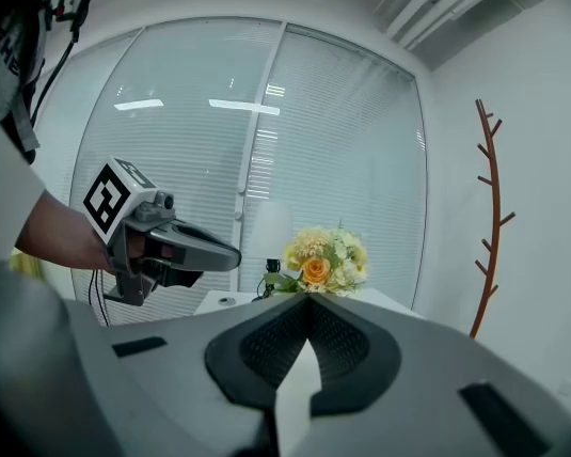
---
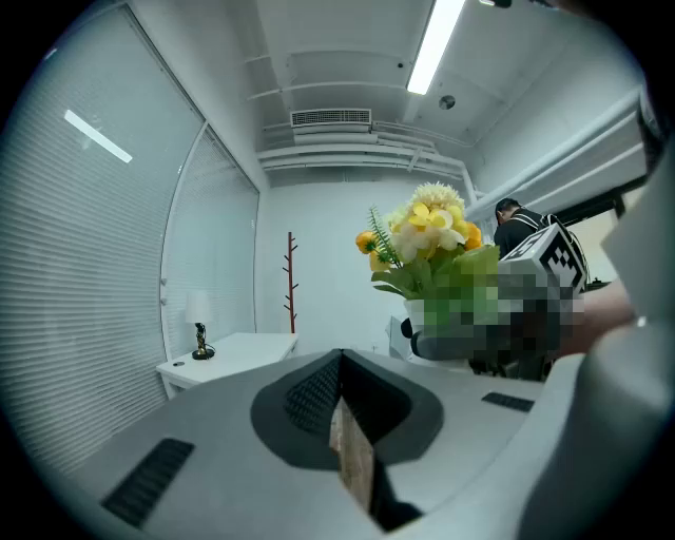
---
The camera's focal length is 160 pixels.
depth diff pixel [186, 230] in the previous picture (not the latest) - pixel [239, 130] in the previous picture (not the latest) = -44.8 centimeters
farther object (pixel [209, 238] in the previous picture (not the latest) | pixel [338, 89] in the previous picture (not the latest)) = pixel [338, 89] in the previous picture (not the latest)
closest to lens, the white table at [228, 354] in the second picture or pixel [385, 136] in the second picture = the white table at [228, 354] in the second picture
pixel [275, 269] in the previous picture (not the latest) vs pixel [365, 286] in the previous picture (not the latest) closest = pixel [275, 269] in the previous picture (not the latest)
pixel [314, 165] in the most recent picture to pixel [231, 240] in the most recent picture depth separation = 59.8 centimeters
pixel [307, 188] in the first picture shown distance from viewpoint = 72.0 centimeters
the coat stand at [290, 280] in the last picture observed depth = 157.2 centimeters
